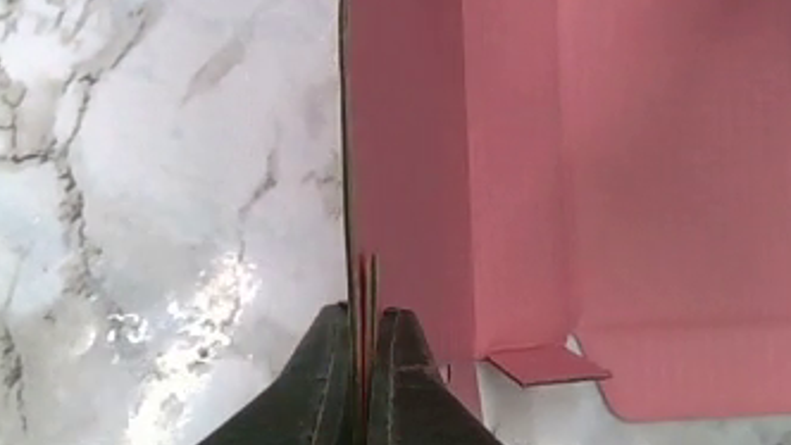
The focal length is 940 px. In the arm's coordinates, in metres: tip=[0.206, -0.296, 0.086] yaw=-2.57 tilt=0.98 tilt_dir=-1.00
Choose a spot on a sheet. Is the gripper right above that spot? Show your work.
Sheet: at (715, 84)
Spot straight below the gripper: (383, 325)
Offset right in the image ≈ 0.078 m
Offset up in the image ≈ 0.057 m
Image right, in the arm's axes = (cos(yaw), sin(yaw)) = (cos(-2.57), sin(-2.57)) = (-0.841, -0.541)
Image up, in the arm's axes = (-sin(yaw), cos(yaw)) = (0.541, -0.841)
Move = offset right × image right + offset up × image up = 0.078 × (-0.841, -0.541) + 0.057 × (0.541, -0.841) = (-0.035, -0.090) m
Target = tip + move = (0.206, -0.296) + (-0.035, -0.090) = (0.171, -0.386) m
Distance to move = √((-0.035)² + (-0.090)²) = 0.097 m
Lined up (within 0.02 m)? 0.097 ≥ 0.02, so no
